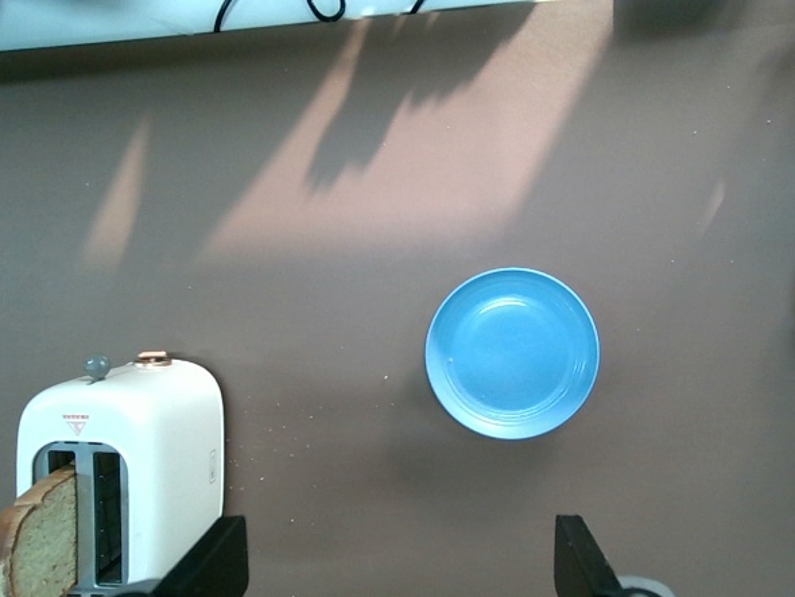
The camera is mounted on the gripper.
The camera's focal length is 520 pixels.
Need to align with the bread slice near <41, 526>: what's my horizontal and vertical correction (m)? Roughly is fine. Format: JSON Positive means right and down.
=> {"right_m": -0.32, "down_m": 0.13}
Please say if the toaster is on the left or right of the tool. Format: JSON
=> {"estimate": "left"}
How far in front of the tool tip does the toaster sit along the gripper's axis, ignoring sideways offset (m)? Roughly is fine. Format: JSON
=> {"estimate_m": 0.30}
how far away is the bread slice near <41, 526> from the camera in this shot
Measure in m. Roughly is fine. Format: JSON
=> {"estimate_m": 0.44}
